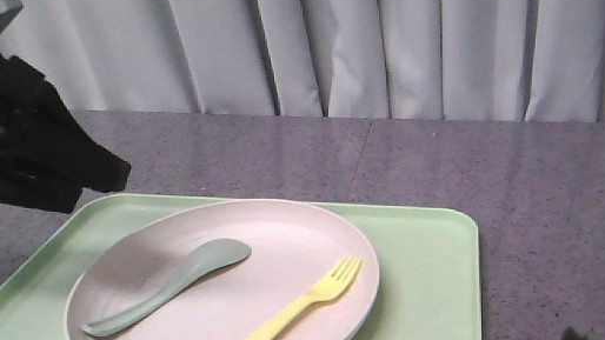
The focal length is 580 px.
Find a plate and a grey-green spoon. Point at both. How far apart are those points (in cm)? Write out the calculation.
Plate: at (297, 240), depth ≈ 50.4 cm
Grey-green spoon: at (220, 252), depth ≈ 47.4 cm
Difference across the image ≈ 5.9 cm
Depth difference = 50.4 - 47.4 = 3.0 cm
Distance = sqrt(difference across the image^2 + depth difference^2) = sqrt(5.9^2 + 3.0^2) = 6.6 cm
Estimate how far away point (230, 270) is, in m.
0.47
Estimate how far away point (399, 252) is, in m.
0.50
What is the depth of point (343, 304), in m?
0.44
